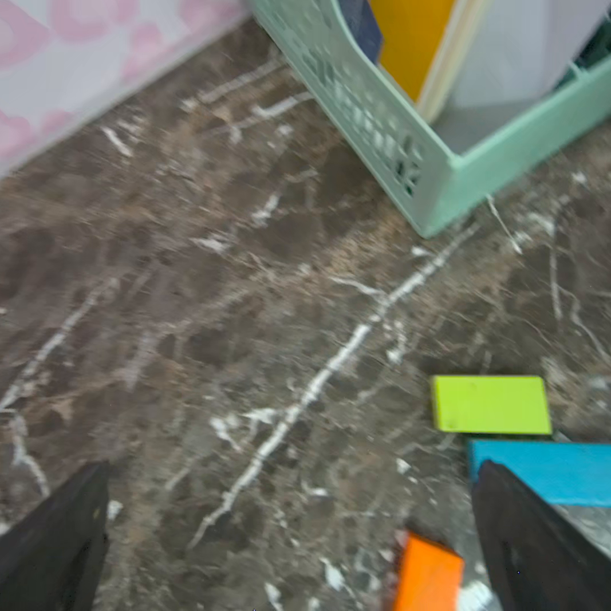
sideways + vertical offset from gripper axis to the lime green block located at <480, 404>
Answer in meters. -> Right by 0.113 meters / down by 0.084 meters.
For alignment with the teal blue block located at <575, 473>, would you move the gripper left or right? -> Right.
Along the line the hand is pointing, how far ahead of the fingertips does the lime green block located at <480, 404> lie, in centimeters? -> Approx. 10.8 centimeters.
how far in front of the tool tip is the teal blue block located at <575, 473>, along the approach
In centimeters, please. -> Approx. 8.0 centimeters.
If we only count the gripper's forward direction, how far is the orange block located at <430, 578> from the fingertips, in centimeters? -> Approx. 5.3 centimeters.
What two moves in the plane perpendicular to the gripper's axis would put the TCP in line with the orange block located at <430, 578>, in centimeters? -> Right by 7.6 centimeters / down by 14.9 centimeters.
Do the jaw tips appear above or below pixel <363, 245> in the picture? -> Below.
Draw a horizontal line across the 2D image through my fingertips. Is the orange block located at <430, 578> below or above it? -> Below.
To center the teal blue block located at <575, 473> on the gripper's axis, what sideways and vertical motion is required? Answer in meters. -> Right by 0.159 meters / down by 0.105 meters.
